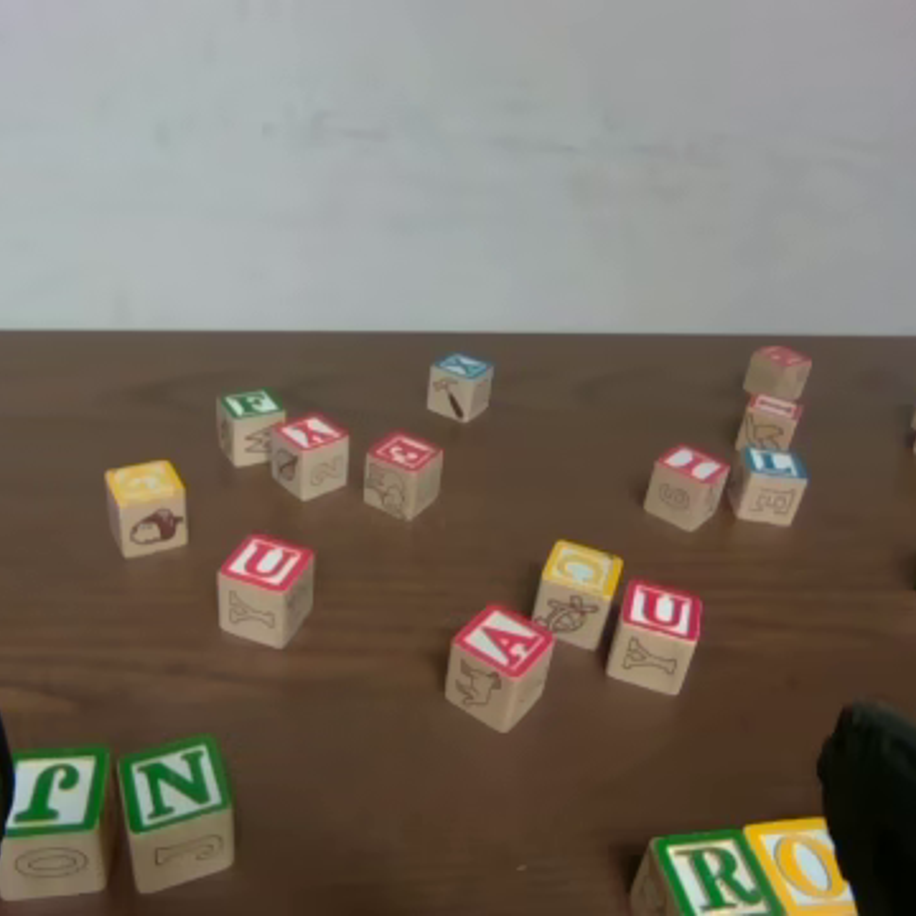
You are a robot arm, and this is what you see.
**Question:** How wide is the pale block near 265,573, so I know how far to open the claw?
**Answer:** 4 cm

